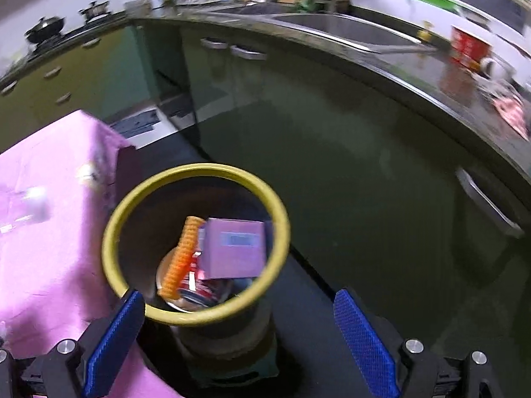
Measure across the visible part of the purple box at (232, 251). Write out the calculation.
Real span ≈ 7.8 cm
Edge pixels: (232, 219), (232, 279)
Apparent span = 279 − 219 = 60 px
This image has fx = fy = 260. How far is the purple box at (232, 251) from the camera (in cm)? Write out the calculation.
Distance from the camera = focal length × real span / apparent span = 260 × 7.8 / 60 = 33.8 cm
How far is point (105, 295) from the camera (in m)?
0.265
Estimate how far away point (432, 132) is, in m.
0.292
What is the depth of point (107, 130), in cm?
47.0
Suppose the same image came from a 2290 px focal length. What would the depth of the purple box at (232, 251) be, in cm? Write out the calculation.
Distance from the camera = focal length × real span / apparent span = 2290 × 7.8 / 60 = 297.7 cm
